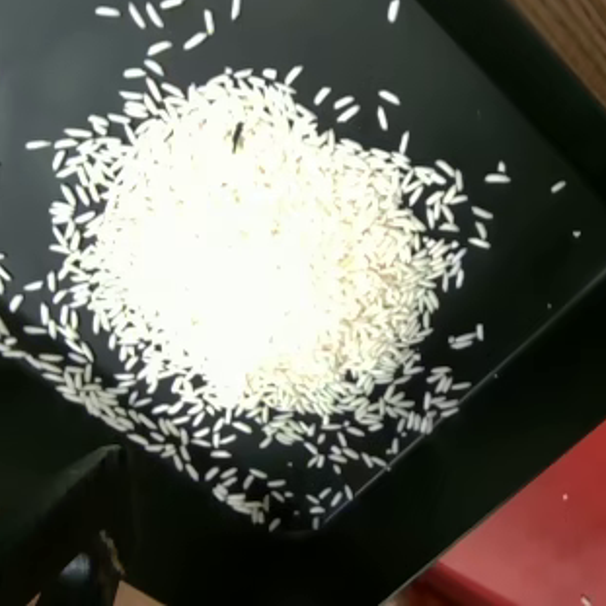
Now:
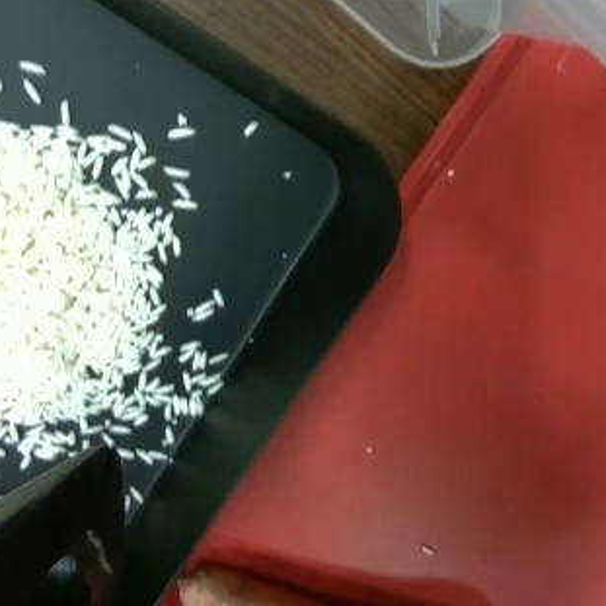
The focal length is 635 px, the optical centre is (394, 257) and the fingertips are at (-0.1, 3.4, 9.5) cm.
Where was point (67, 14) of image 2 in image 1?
[432, 55]
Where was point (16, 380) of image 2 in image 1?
[290, 371]
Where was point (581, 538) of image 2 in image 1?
out of view
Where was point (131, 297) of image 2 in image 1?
[406, 316]
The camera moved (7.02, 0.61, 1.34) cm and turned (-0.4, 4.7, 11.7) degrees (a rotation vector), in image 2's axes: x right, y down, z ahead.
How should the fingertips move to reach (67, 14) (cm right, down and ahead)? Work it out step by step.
Same point in image 1: (432, 55)
Lens distortion: small
Without the rotation = (432, 55) rotated by (0.4, -4.7, -11.7) degrees = (338, 52)
Parallax in x = 338 - 67 = 271 px
Pixels from centre = 338 - 394 = -56 px
Depth = (focal length * move right - pixels from centre * move ahead) / parallax = (635 * 7.02 - (-56) * 1.34) / 271 = (4457.7 - (-75.04)) / 271 = 4532.74 / 271 = 16.7 cm
Right of the camera: about -8.7 cm
Down from the camera: about -6.5 cm
From the fingertips = (right, down, depth) - fingertips = (-8.7, -6.5, 16.7) - (-0.1, 3.4, 9.5) = (-8.6, -9.9, 7.2) cm
Would the fingertips close on that exact spot? no
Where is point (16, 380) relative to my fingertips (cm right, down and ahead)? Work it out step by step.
Same point in image 1: (290, 371)
Lens distortion: small
Without the rotation = (290, 371) rotated by (0.4, -4.7, -11.7) degrees = (262, 393)
Parallax in x = 262 - 16 = 246 px
Pixels from centre = 262 - 394 = -132 px
Depth = (focal length * move right - pixels from centre * move ahead) / parallax = (635 * 7.02 - (-132) * 1.34) / 246 = (4457.7 - (-176.88)) / 246 = 4634.58 / 246 = 18.8 cm
Right of the camera: about -11.3 cm
Down from the camera: about 3.7 cm
From the fingertips = (right, down, depth) - fingertips = (-11.3, 3.7, 18.8) - (-0.1, 3.4, 9.5) = (-11.2, 0.3, 9.3) cm
Would the fingertips close on that exact spot? no
